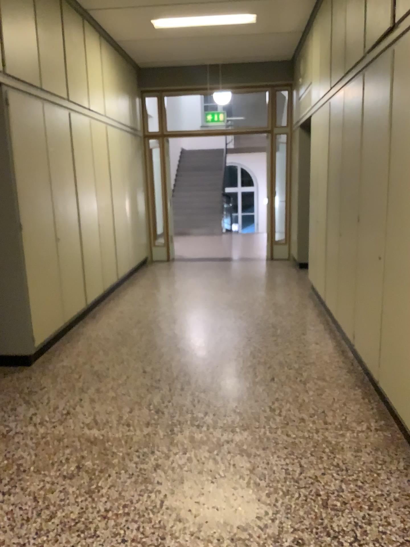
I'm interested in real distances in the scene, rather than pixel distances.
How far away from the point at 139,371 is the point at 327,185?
2.56m

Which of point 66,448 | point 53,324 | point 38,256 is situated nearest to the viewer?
point 66,448

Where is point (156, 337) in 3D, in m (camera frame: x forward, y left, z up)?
(4.34, 0.46, -0.66)

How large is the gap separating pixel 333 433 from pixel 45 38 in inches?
154

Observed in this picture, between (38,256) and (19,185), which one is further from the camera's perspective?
(38,256)

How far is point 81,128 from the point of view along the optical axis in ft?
15.9

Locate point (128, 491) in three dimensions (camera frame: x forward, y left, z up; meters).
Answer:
(2.22, 0.37, -1.08)

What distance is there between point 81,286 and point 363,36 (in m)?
3.42

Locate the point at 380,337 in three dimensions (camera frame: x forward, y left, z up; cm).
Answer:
(290, -111, -44)

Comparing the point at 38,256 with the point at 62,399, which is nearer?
the point at 62,399

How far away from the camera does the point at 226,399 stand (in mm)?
3088

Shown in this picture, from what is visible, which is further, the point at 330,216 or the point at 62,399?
the point at 330,216

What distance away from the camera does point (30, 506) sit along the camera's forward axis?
214cm

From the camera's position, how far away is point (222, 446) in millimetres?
2557

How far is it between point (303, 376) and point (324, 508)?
54.1 inches

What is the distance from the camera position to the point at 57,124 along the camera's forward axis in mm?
4281

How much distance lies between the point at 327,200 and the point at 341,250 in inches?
33.1

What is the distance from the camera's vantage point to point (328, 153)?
14.6ft

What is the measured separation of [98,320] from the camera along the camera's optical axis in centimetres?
487

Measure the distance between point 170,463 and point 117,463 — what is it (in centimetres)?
28

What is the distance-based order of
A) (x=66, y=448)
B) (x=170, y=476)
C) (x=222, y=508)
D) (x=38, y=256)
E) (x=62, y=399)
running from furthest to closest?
(x=38, y=256), (x=62, y=399), (x=66, y=448), (x=170, y=476), (x=222, y=508)

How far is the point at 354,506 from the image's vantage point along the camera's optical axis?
2.08m

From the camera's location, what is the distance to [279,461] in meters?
2.41
